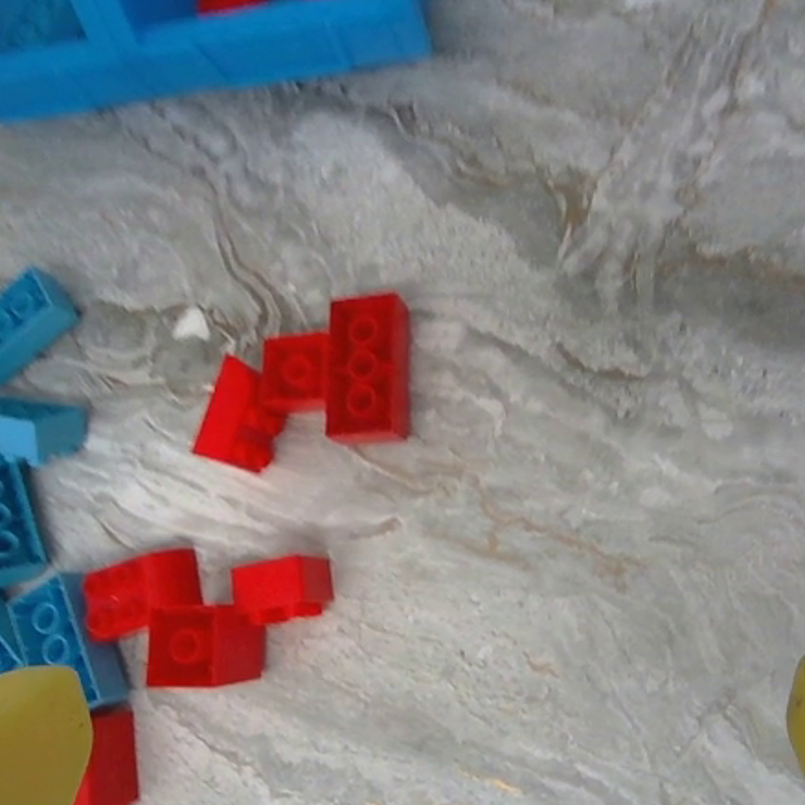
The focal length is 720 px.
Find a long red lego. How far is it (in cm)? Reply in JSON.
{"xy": [147, 581], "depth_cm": 32.0}
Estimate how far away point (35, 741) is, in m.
0.083
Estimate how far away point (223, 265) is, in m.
0.373
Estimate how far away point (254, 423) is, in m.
0.316
